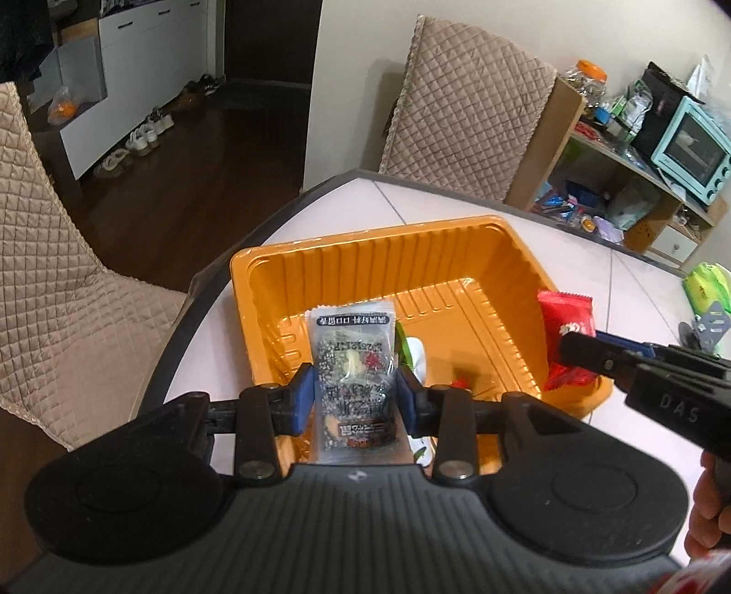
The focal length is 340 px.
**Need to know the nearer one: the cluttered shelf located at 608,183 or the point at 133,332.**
point at 133,332

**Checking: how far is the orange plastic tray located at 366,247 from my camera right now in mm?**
285

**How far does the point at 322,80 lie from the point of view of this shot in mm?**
1083

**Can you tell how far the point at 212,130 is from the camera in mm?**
1880

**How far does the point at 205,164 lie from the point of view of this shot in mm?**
1631

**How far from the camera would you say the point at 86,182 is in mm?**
1438

